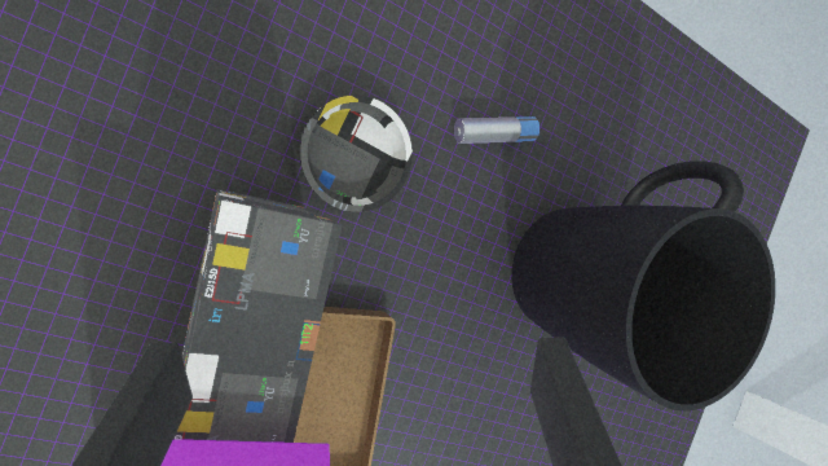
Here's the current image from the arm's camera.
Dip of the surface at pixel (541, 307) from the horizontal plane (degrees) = 84
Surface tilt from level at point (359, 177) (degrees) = 0
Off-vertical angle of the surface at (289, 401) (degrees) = 90
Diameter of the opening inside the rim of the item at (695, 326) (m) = 0.092
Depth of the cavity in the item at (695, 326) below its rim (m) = 0.103
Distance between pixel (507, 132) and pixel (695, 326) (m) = 0.154
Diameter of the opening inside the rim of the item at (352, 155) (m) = 0.052
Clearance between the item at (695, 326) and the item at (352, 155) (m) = 0.089
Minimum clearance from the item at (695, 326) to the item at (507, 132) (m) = 0.047
